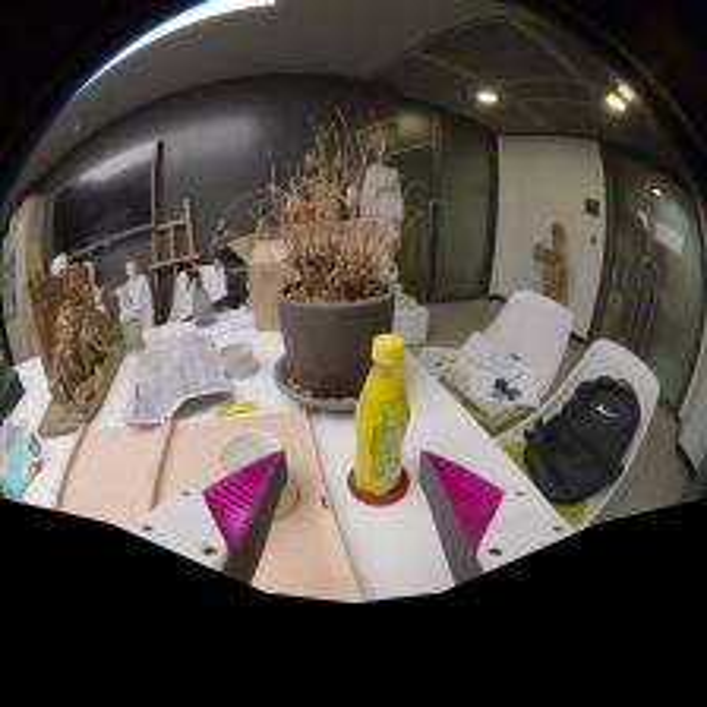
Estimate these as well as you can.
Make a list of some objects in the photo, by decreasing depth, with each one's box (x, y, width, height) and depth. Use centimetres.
1. brown sculpture: [533, 224, 35, 82], 239.0 cm
2. wooden easel: [148, 199, 54, 126], 184.5 cm
3. white chair: [170, 265, 57, 57], 155.8 cm
4. white chair: [483, 290, 91, 108], 108.3 cm
5. cardboard box: [227, 234, 70, 97], 74.8 cm
6. grey plant pot: [278, 284, 117, 114], 46.0 cm
7. red round coaster: [347, 470, 63, 35], 35.7 cm
8. white cup: [218, 429, 82, 92], 32.9 cm
9. yellow bottle: [354, 335, 56, 161], 27.5 cm

